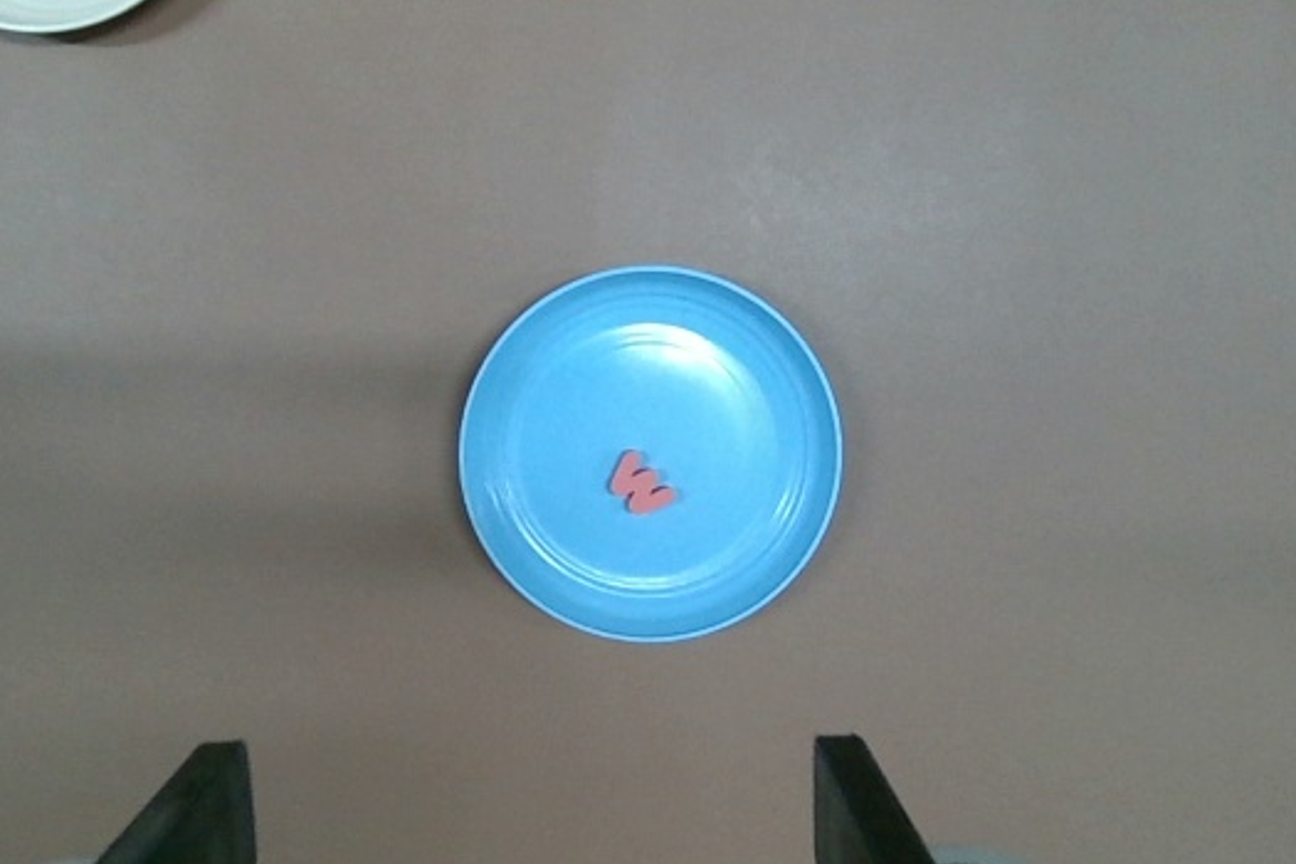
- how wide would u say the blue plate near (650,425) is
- Around 19.7 centimeters across.
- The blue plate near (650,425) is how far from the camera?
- Estimated at 51.0 centimeters.
